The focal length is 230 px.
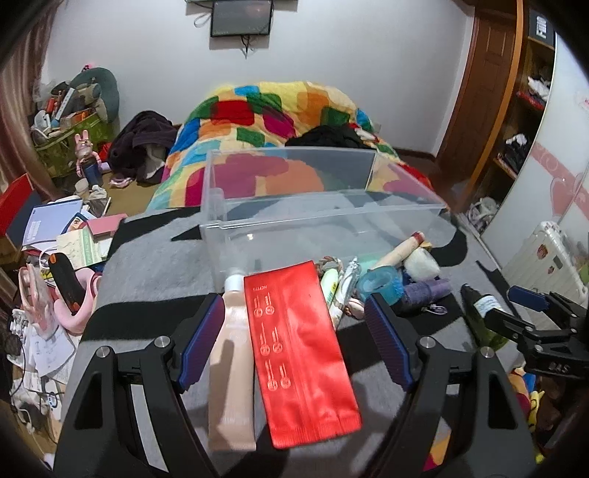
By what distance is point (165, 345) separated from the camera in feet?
0.21

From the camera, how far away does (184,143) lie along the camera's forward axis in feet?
2.13

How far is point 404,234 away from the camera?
23.3cm

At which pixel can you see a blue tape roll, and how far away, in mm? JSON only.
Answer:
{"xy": [379, 283], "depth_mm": 175}

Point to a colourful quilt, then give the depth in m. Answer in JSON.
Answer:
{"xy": [272, 121], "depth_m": 0.750}

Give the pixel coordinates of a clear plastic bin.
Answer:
(324, 210)

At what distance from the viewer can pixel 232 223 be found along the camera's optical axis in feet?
0.52

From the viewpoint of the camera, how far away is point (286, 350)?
0.421ft

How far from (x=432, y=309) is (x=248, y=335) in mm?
178

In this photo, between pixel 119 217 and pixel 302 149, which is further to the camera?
pixel 119 217

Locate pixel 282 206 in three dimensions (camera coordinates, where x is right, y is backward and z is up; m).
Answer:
(-0.016, -0.308, 0.042)

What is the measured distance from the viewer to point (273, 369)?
0.396 ft

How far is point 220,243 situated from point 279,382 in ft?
0.35

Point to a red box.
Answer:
(15, 206)

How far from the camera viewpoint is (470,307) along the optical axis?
0.18 metres

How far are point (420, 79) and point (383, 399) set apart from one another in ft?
7.78

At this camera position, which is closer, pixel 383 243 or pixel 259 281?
pixel 259 281

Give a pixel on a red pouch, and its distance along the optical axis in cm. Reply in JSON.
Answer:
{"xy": [298, 349], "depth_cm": 12.8}

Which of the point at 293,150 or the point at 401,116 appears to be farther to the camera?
the point at 401,116

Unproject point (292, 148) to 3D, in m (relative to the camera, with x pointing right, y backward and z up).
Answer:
(-0.003, -0.292, 0.121)

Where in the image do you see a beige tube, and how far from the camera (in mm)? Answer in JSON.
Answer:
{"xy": [232, 364], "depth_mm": 131}

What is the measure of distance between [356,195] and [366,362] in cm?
26.7

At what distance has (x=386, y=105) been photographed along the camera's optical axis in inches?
66.66
